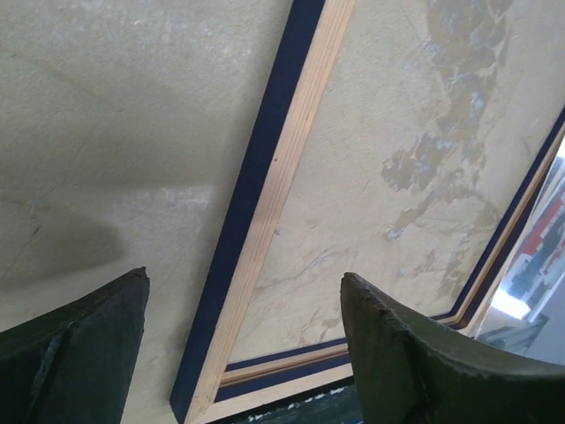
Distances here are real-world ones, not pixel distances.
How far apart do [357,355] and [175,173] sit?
9.6 cm

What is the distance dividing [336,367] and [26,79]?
0.921ft

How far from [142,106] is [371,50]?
11.3 cm

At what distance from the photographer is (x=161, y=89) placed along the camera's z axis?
13.4 cm

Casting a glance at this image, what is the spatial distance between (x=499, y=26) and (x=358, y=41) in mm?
119

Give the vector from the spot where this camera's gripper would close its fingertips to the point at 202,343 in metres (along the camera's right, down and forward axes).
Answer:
(-0.025, 0.040, 0.038)

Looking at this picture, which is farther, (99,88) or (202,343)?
(202,343)

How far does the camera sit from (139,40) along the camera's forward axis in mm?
123

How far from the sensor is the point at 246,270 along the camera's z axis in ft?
0.569

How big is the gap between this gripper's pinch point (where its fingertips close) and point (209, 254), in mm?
38

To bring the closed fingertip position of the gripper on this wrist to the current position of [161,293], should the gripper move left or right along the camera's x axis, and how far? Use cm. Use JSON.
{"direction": "left", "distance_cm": 4.2}

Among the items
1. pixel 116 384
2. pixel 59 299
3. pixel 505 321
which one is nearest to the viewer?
pixel 116 384

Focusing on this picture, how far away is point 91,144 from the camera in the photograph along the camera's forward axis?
0.418 ft

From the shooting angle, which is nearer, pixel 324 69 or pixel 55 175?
pixel 55 175

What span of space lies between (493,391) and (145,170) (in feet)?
0.421

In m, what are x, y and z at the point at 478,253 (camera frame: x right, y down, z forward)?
(0.195, 0.041, 0.384)

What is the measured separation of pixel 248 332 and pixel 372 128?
0.449 ft

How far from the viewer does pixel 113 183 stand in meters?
0.138

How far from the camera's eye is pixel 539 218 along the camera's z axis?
1.403ft

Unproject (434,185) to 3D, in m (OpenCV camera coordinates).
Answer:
(0.108, -0.019, 0.275)

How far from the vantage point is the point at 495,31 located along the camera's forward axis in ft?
0.775

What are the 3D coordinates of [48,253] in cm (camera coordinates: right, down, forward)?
(-8.6, 1.5, 13.4)

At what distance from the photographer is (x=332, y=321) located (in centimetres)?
27.5

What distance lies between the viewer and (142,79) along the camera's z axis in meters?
0.128

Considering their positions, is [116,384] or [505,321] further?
[505,321]

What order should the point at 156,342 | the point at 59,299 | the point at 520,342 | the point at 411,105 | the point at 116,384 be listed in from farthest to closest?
the point at 520,342 > the point at 411,105 > the point at 156,342 > the point at 59,299 > the point at 116,384

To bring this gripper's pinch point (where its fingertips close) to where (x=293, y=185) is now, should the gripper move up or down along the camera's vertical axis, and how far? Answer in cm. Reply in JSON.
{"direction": "up", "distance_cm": 3.9}
